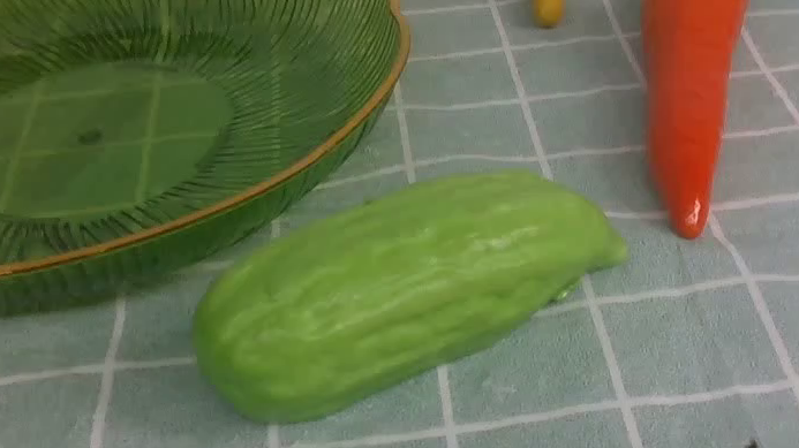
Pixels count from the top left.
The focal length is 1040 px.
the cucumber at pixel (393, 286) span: 4.6 inches
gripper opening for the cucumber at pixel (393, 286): 1.9 inches
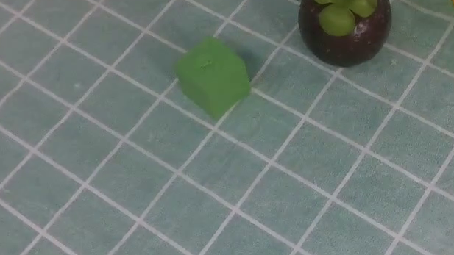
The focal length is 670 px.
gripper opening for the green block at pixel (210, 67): 1.8 inches
